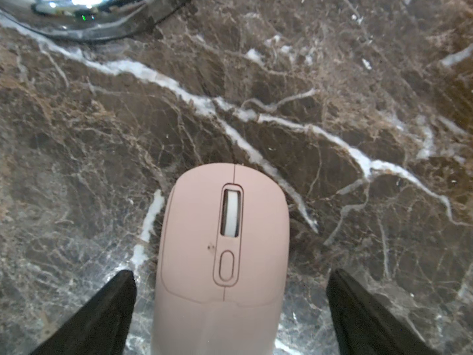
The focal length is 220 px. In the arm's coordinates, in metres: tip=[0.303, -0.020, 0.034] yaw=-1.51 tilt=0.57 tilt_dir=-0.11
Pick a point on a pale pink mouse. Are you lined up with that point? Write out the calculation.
Pale pink mouse: at (224, 250)
Where the gripper would land: (229, 282)
Offset right in the image ~ -0.002 m
Offset up in the image ~ 0.013 m
Image right, in the arm's axes = (cos(yaw), sin(yaw)) = (cos(-1.51), sin(-1.51)) = (0.061, -0.998)
Image up, in the arm's axes = (-sin(yaw), cos(yaw)) = (0.998, 0.061)
Move = offset right * image right + offset up * image up = -0.002 * (0.061, -0.998) + 0.013 * (0.998, 0.061) = (0.013, 0.003) m
Target = tip + move = (0.303, -0.020) + (0.013, 0.003) = (0.316, -0.017) m
Length of the move = sqrt(0.013**2 + 0.003**2) = 0.013 m
Lined up (within 0.02 m)? 0.013 < 0.02, so yes
